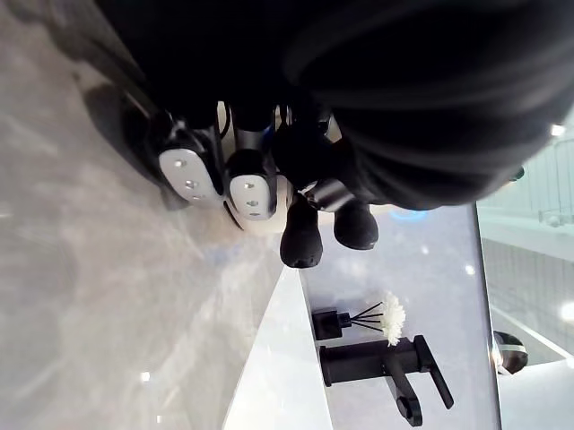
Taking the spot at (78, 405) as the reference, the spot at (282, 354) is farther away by 29 cm.
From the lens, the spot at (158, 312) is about 6 cm away.
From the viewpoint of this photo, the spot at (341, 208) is 9 cm away.
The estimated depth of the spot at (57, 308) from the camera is 5 cm.
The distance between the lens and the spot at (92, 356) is 5 cm.
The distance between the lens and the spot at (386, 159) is 6 cm.
